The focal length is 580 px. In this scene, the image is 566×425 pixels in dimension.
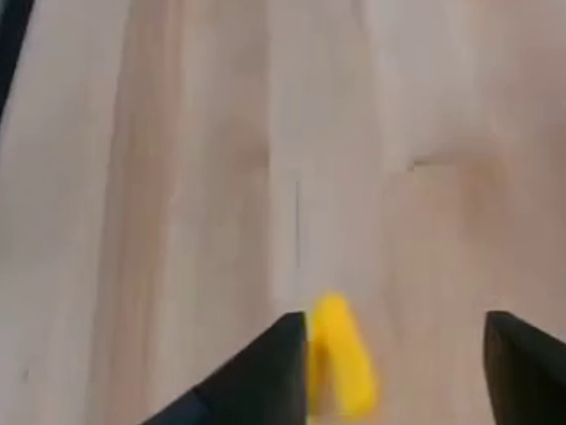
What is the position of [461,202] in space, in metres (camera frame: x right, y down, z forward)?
(0.065, -0.004, 0.207)

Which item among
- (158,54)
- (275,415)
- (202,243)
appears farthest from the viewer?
(158,54)

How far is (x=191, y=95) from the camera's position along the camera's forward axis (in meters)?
0.28

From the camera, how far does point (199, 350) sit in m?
0.21

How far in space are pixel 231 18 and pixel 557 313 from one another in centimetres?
20.7

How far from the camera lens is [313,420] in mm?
186

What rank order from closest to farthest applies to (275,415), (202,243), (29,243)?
(275,415) → (202,243) → (29,243)

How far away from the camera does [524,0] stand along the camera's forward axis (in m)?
0.24

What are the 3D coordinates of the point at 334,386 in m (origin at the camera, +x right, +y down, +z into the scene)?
(0.017, 0.055, 0.181)

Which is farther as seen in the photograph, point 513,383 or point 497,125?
point 497,125

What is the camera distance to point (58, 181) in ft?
0.91

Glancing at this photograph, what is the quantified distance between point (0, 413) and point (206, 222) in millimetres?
104

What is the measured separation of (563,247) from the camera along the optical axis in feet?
0.61

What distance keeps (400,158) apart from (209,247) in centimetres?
8.3

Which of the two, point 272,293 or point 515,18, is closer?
point 272,293

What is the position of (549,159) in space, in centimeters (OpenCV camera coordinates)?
(9.7, -2.0, 20.3)

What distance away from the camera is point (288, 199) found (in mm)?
232

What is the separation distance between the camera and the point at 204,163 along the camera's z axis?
0.835 feet

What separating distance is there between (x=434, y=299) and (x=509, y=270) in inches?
1.07

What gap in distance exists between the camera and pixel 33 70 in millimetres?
323

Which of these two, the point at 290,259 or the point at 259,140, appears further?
the point at 259,140

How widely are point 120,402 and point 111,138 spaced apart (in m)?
0.12

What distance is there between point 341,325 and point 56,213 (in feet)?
0.49
